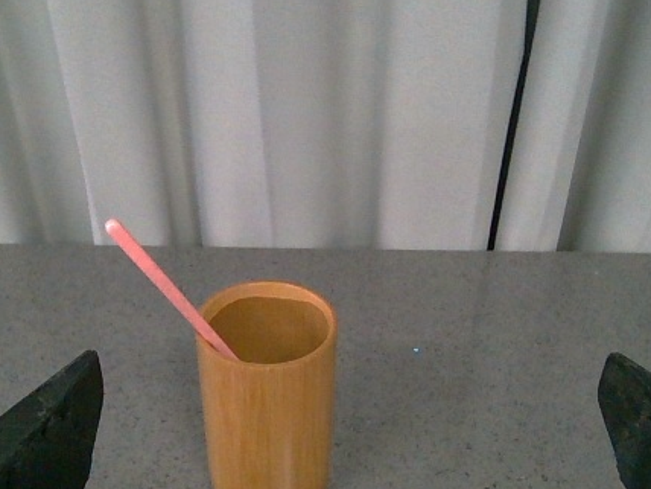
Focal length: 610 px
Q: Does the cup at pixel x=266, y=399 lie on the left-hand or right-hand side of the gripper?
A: left
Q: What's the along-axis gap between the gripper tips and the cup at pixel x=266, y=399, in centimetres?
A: ~15.6 centimetres
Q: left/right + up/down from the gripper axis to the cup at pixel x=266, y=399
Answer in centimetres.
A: left: 2.1 centimetres and down: 16.6 centimetres
